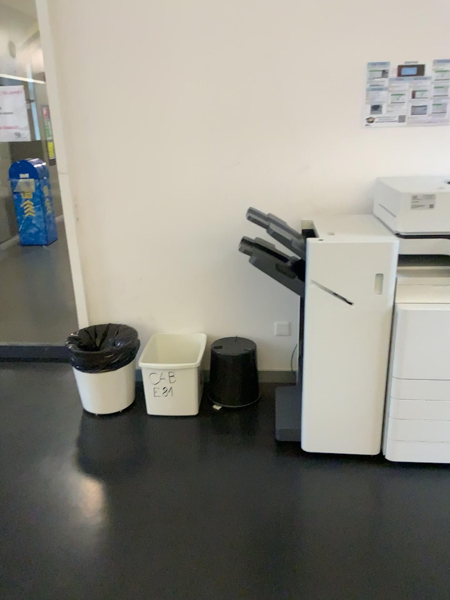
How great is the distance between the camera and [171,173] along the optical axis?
260 cm

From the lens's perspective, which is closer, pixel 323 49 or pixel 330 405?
pixel 330 405

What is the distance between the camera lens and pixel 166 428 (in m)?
2.53

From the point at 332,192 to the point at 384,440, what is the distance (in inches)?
48.7

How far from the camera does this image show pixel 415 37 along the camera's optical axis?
7.56 ft

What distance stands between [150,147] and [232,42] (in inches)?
25.2

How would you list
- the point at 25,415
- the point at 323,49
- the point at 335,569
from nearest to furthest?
the point at 335,569 → the point at 323,49 → the point at 25,415

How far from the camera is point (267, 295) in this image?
2799mm

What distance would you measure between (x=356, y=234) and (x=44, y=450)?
1736mm

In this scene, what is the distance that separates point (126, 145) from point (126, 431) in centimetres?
145

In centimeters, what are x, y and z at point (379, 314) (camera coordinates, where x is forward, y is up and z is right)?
(201, -8, 63)

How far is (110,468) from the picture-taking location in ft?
7.28

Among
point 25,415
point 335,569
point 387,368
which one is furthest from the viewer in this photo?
point 25,415

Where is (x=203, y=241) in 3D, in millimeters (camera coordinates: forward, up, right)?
(2709, 282, -109)

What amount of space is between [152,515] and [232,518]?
12.3 inches

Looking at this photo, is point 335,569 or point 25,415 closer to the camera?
point 335,569

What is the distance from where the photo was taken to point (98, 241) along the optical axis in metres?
2.75

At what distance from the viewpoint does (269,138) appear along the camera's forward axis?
2506mm

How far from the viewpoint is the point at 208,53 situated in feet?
7.86

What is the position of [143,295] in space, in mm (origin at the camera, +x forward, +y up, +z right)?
(2846, -11, -462)

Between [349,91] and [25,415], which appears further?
[25,415]

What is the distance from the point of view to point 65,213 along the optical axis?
2.68 metres

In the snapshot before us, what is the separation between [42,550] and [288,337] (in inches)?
63.9
